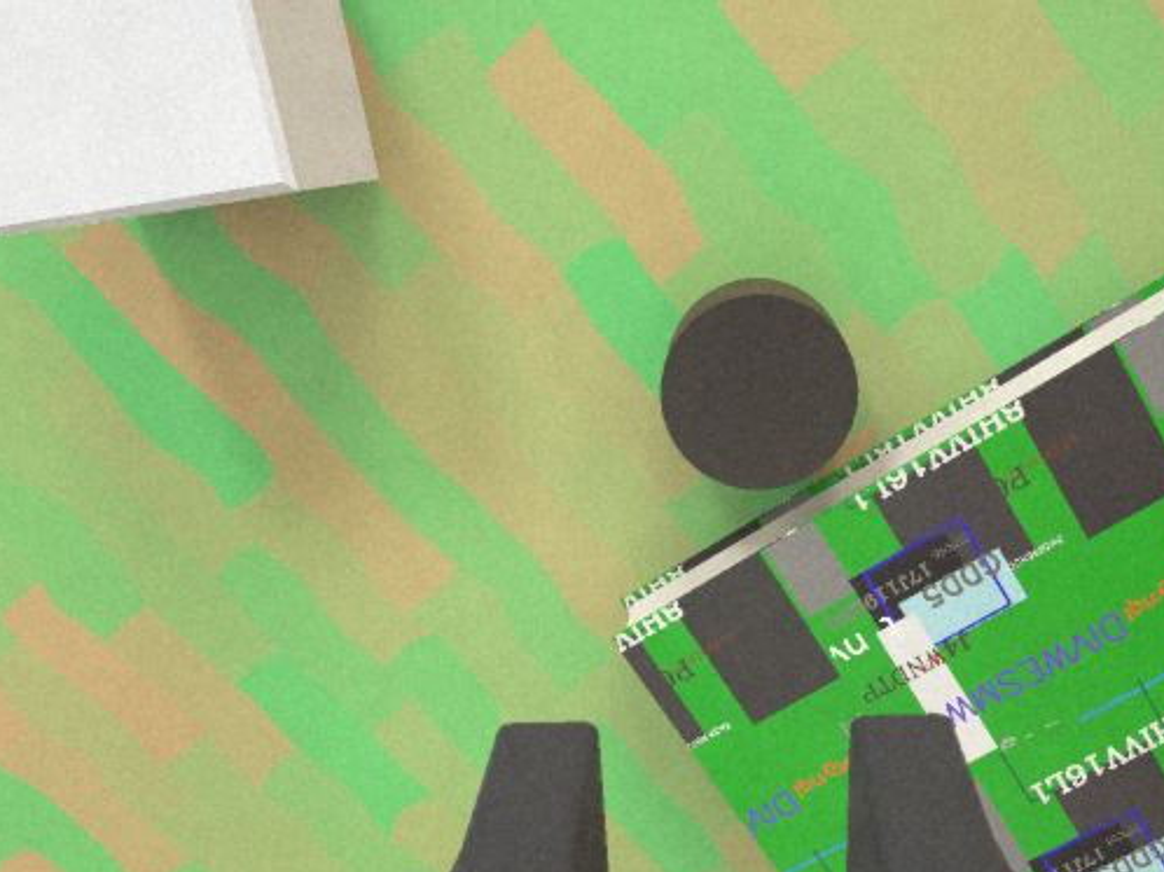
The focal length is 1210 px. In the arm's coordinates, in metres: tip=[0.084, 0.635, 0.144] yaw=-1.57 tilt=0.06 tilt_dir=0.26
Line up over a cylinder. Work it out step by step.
Cylinder: at (758, 384)
Going straight down, the gripper lands at: (728, 477)
Error right in the image ≈ 0.005 m
Error up in the image ≈ 0.017 m
Image right, in the arm's axes = (cos(yaw), sin(yaw)) = (cos(-1.57), sin(-1.57)) = (0.001, -1.000)
Image up, in the arm's axes = (-sin(yaw), cos(yaw)) = (1.000, 0.001)
Move = error right × image right + error up × image up = 0.005 × (0.001, -1.000) + 0.017 × (1.000, 0.001) = (0.017, -0.005) m
New position = tip + move = (0.084, 0.635) + (0.017, -0.005) = (0.101, 0.630) m
Length of the move = √(0.017² + (-0.005)²) = 0.018 m
Lined up before moving (within 0.02 m)? 0.018 < 0.02, so yes
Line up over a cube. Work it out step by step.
Cube: at (153, 106)
Going straight down, the gripper lands at: (728, 477)
Error right in the image ≈ -0.081 m
Error up in the image ≈ 0.063 m
Image right, in the arm's axes = (cos(yaw), sin(yaw)) = (cos(-1.57), sin(-1.57)) = (0.001, -1.000)
Image up, in the arm's axes = (-sin(yaw), cos(yaw)) = (1.000, 0.001)
Move = error right × image right + error up × image up = -0.081 × (0.001, -1.000) + 0.063 × (1.000, 0.001) = (0.063, 0.081) m
New position = tip + move = (0.084, 0.635) + (0.063, 0.081) = (0.147, 0.716) m
Length of the move = √(0.063² + 0.081²) = 0.103 m
Lined up before moving (within 0.02 m)? 0.103 ≥ 0.02, so no
